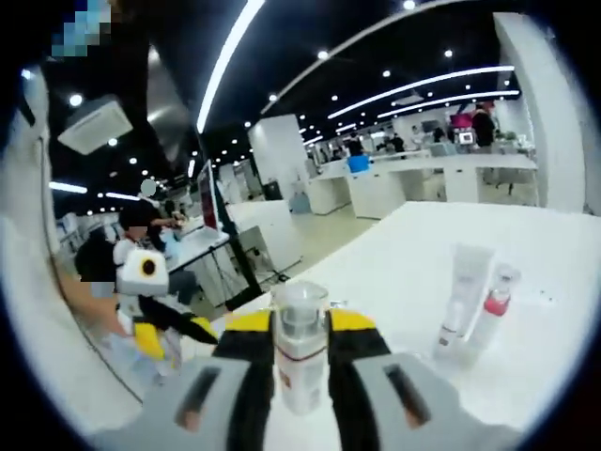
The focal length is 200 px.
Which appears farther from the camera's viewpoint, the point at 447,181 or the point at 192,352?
the point at 447,181

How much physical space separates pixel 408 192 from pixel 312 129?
342.0 centimetres

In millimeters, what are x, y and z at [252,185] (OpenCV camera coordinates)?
(-1305, -995, 5007)

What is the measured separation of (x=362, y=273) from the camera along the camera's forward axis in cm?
51.2

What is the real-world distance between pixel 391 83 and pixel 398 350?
5.246 m

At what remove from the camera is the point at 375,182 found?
2.555 m

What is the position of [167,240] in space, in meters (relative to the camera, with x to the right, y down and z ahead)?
(-0.561, 0.070, 0.684)

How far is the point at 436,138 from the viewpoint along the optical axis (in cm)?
252.0

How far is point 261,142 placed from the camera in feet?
14.345

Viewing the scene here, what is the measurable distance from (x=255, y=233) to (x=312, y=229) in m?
1.361

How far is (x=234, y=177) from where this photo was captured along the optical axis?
4947mm

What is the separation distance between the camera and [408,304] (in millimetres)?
343

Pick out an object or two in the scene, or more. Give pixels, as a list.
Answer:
- upright clear bottle (302, 352)

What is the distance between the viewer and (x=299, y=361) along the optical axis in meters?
0.092

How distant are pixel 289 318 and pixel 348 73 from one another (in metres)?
4.350

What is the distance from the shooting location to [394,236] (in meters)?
0.655

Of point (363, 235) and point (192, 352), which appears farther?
point (363, 235)

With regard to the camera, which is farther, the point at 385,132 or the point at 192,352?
the point at 385,132
